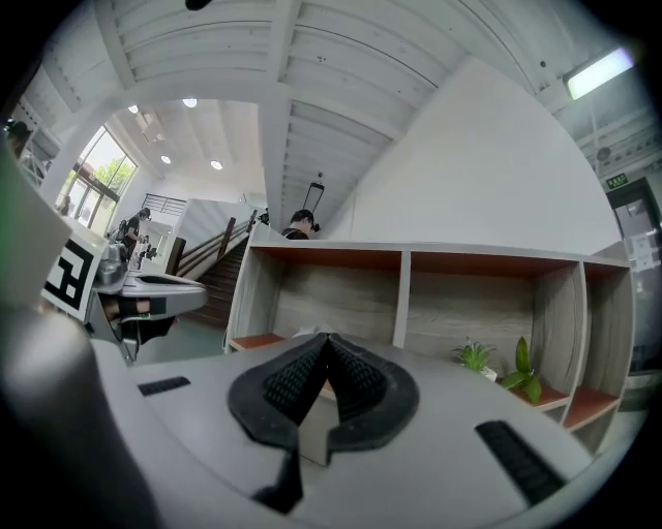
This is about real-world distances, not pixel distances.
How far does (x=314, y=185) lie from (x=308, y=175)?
416mm

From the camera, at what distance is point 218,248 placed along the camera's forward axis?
11.960 feet

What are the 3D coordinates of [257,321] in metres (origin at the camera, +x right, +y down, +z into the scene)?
(-0.177, 0.149, 0.342)

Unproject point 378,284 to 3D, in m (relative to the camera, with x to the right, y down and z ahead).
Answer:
(0.102, 0.052, 0.323)

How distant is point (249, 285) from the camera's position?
32.1 centimetres

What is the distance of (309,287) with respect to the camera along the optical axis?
0.383 m

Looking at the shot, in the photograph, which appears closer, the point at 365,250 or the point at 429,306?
the point at 365,250

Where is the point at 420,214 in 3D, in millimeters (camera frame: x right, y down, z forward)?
(562, -287, 874)

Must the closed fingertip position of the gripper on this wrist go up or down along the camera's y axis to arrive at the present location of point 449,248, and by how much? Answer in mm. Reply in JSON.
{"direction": "up", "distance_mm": 68}

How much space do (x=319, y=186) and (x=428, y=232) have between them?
158.7 centimetres

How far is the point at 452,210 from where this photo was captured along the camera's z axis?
64.7 centimetres

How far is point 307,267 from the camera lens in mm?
402

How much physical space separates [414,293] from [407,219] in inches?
34.18

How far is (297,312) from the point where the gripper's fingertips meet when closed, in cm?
29.1

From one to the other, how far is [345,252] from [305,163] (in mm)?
2226

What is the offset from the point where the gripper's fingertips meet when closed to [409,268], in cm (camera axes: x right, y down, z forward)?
(10.7, -4.3, 7.8)

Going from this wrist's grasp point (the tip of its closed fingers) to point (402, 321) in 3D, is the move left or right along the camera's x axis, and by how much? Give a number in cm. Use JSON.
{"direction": "right", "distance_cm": 9.4}

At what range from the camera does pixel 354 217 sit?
1.999 metres

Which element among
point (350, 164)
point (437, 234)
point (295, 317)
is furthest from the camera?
point (350, 164)

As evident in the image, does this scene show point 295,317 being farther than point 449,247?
Yes

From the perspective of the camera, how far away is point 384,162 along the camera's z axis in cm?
147.2

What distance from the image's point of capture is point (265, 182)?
2.196m

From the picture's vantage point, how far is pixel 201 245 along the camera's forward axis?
2832 millimetres

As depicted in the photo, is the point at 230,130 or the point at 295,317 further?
the point at 230,130

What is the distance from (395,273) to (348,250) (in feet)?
0.468

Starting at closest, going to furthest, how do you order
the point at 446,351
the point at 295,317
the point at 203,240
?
the point at 446,351 < the point at 295,317 < the point at 203,240

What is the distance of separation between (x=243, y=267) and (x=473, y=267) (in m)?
0.429
